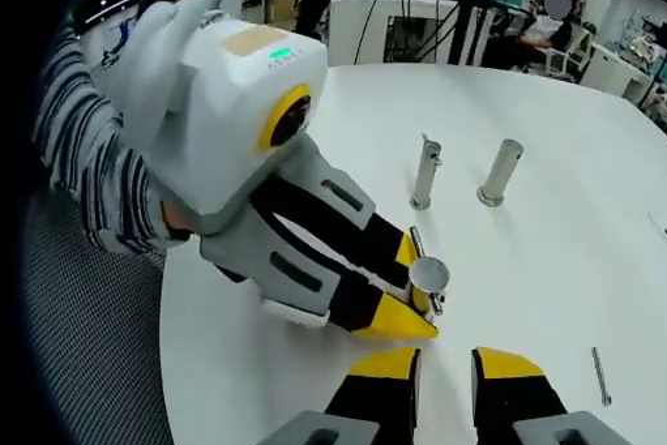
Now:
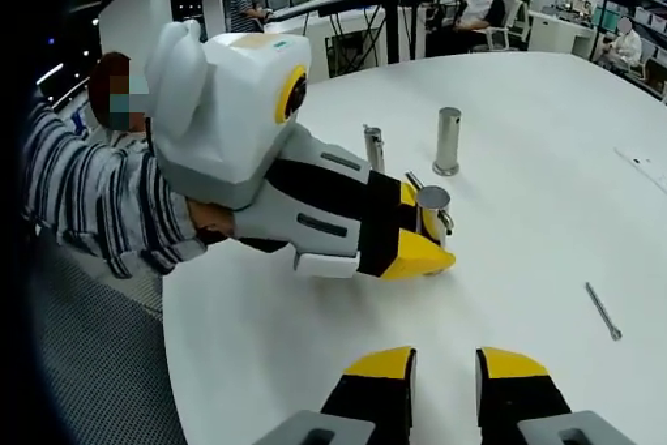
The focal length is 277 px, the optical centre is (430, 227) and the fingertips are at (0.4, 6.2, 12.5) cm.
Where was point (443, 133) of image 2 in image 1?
[499, 164]
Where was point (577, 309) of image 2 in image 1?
[579, 370]
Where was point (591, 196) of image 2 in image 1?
[618, 260]
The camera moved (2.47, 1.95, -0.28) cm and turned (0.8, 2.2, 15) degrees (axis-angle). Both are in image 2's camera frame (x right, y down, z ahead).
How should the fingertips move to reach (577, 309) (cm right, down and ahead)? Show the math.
Match in image 1: (579, 370)
Lens distortion: too large to triangulate
Estimated depth ≈ 17.6 cm
Right of the camera ≈ 10.8 cm
Down from the camera ≈ 6.0 cm
Offset = (right, down, depth) - fingertips = (10.8, 6.0, 17.6) - (0.4, 6.2, 12.5) = (10.4, -0.2, 5.1) cm
Between the fingers? no
